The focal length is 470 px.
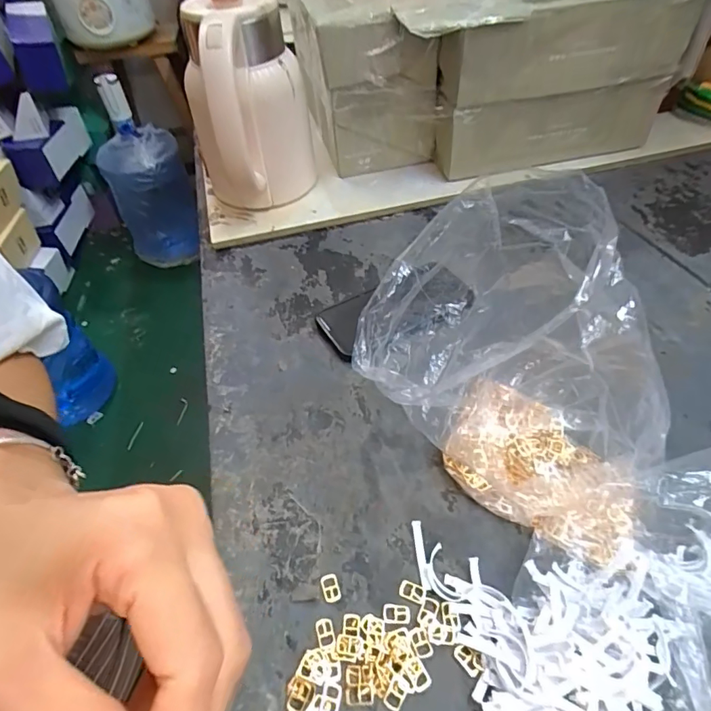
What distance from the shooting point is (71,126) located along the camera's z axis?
1.581 m

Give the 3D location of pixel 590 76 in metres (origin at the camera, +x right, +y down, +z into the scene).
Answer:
(0.293, -0.347, 0.583)

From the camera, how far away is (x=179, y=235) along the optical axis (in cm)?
164.3

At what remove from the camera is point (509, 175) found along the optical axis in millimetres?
649

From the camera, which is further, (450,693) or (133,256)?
(133,256)

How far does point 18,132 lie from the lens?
138.4 cm

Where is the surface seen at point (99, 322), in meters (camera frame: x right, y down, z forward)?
(-0.881, -0.113, 1.607)

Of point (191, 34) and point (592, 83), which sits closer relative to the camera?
point (191, 34)

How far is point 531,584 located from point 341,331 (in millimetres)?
288

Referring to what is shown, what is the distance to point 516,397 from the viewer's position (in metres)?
0.404

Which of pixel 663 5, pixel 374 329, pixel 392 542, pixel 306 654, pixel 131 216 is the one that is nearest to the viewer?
pixel 374 329

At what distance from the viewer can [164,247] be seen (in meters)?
1.693

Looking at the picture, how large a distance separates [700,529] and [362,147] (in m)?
0.581

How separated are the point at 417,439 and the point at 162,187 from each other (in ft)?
4.904

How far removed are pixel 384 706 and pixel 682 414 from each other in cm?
34.7

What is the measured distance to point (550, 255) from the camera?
0.274m

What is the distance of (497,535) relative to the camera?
0.359 metres

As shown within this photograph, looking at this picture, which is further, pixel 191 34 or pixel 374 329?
pixel 191 34

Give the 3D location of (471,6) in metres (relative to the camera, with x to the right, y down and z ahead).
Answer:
(0.134, -0.404, 0.541)

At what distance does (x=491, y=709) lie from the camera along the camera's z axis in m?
0.281

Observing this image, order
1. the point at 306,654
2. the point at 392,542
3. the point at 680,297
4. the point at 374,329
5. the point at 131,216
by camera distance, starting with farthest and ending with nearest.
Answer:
1. the point at 131,216
2. the point at 680,297
3. the point at 392,542
4. the point at 306,654
5. the point at 374,329

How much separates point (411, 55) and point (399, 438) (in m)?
0.459

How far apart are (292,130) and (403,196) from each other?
168 millimetres
